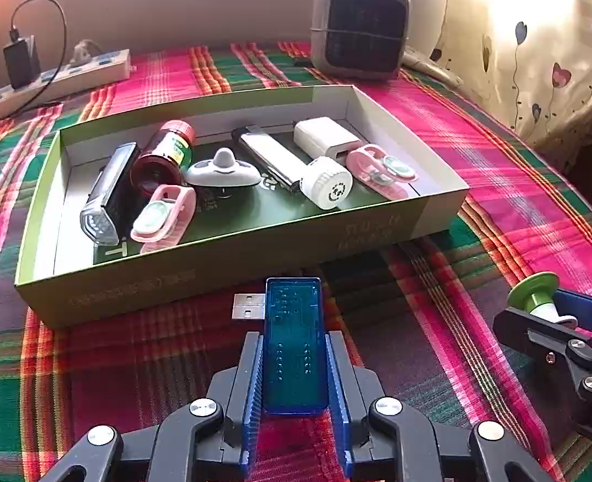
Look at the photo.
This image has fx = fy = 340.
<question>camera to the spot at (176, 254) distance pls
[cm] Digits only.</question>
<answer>12.8</answer>
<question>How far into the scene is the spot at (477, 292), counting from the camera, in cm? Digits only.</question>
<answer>17.2</answer>
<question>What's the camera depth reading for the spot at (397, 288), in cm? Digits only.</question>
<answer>17.0</answer>
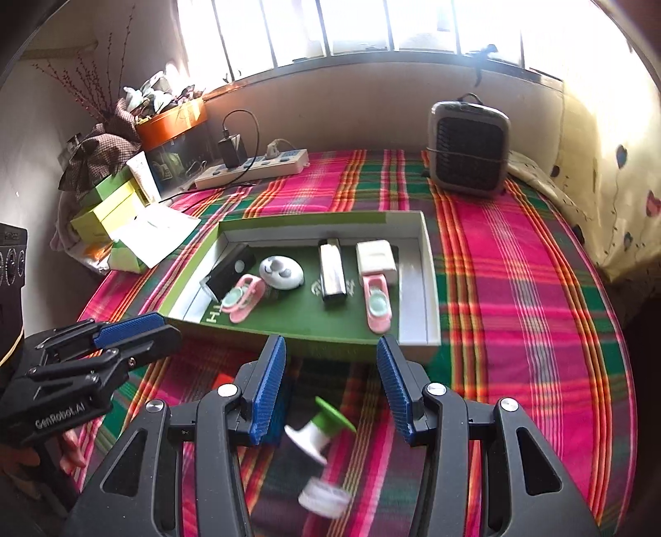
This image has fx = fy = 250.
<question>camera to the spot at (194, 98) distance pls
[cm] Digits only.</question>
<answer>48.9</answer>
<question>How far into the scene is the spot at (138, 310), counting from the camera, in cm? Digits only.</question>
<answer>26.1</answer>
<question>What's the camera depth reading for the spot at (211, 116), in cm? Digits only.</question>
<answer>57.1</answer>
